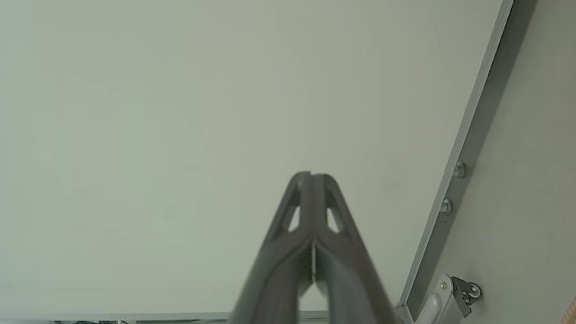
For this image, is point x=217, y=224 less than 390 millimetres away from the camera? (Y/N)
N
Point x=217, y=224 to point x=108, y=322, how far?
390 millimetres
Depth estimate for point x=255, y=124, please.
685 millimetres
How far from point x=67, y=236 is point x=416, y=265?
780 millimetres
Does the gap between the lens and point x=67, y=236 exceed 1300 millimetres? (Y/N)
N
Of point x=361, y=113 and point x=108, y=322, which one is farther from the camera?
Point x=108, y=322
